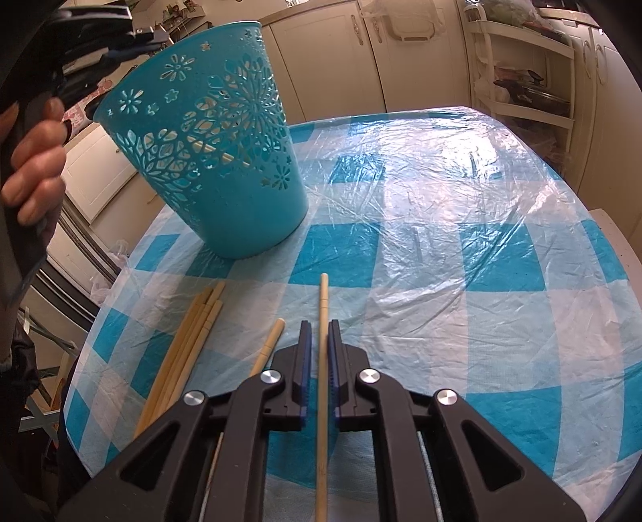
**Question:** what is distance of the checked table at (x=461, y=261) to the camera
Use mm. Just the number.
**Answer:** 132

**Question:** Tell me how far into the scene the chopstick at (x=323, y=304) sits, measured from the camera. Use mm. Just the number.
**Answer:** 141

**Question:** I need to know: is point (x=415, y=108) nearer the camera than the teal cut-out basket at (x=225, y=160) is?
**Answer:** no

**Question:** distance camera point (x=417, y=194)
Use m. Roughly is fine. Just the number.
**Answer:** 0.18

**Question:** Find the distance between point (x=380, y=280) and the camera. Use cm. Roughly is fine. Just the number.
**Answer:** 14

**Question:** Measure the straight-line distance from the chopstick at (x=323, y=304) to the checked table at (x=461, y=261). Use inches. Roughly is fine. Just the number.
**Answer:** 3

